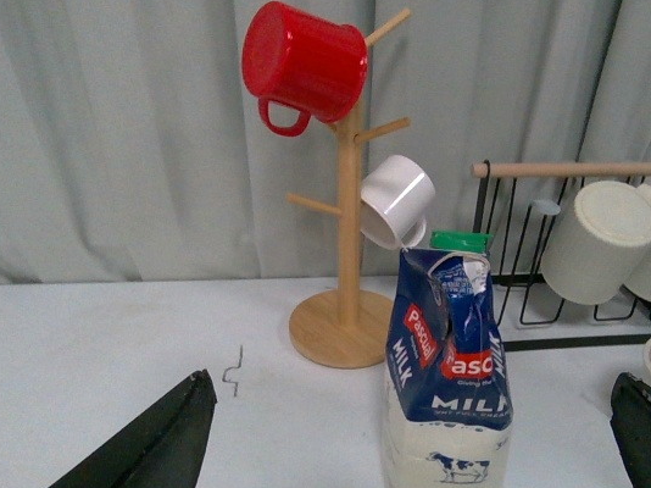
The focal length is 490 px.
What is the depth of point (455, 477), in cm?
30.3
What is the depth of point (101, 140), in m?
0.467
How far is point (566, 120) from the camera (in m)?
0.516
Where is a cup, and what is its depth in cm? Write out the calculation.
Location: (304, 64)
Edge pixels: (243, 56), (360, 95)
Apparent span = sqrt((360 - 243)^2 + (95 - 56)^2) = 123 px
Real span: about 9.0 cm
Depth = focal length * real span / apparent span = 490 * 9.0 / 123 = 35.9 cm
